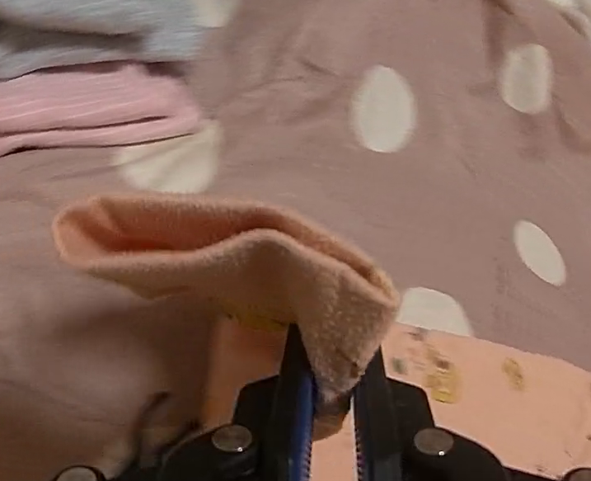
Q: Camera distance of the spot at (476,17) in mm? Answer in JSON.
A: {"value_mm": 418}
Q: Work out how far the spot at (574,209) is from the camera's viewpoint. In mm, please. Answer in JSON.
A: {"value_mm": 472}
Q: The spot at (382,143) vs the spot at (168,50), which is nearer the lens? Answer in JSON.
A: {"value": "spot at (168,50)"}
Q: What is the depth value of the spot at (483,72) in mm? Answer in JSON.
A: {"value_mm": 432}
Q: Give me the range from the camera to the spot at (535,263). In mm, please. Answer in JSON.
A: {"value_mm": 412}
